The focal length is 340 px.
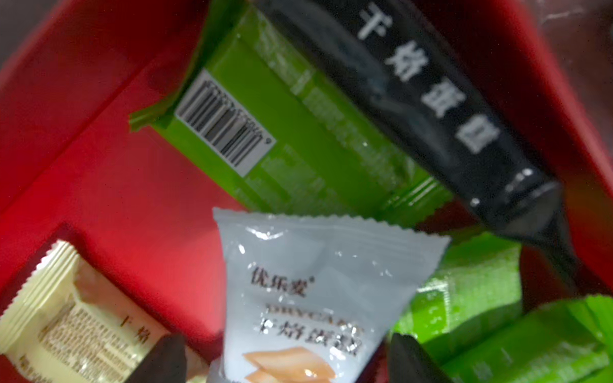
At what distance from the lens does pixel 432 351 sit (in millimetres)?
115

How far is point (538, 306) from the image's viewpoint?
0.114 meters

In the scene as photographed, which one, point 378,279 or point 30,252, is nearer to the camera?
point 378,279

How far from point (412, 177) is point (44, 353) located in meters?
0.141

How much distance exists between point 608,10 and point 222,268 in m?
0.138

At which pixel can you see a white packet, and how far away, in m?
(312, 301), 0.100 m

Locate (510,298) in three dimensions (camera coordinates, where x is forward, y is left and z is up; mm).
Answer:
(108, -59, -29)

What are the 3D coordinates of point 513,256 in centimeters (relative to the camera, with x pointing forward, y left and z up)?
(10.4, -5.9, -1.7)

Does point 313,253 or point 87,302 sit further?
point 87,302

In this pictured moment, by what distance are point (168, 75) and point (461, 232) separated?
0.325 feet

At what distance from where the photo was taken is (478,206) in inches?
2.48

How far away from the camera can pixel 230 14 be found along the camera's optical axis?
8.0 cm

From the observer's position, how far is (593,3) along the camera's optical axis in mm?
94

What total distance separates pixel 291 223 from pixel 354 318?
32 millimetres

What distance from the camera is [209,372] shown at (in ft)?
0.437

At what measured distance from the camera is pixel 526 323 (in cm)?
10.8

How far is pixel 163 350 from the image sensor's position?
87 millimetres
